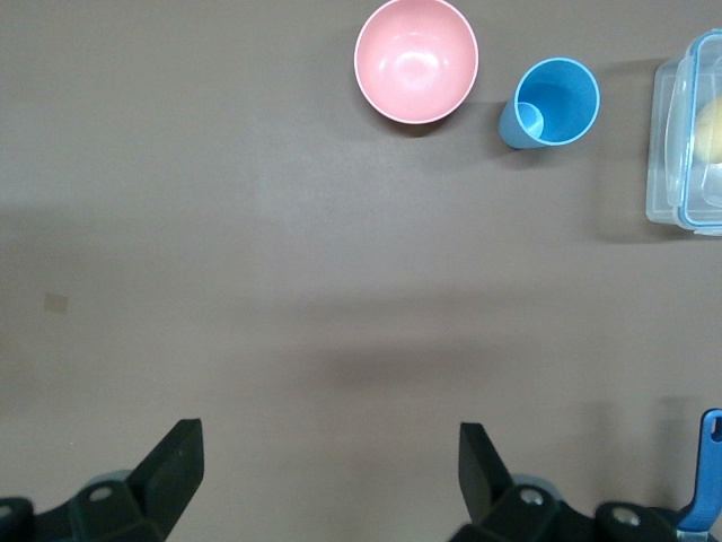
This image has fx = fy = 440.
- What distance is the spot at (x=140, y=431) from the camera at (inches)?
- 23.1 inches.
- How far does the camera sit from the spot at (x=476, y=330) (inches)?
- 22.1 inches.
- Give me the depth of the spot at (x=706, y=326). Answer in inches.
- 21.8 inches.
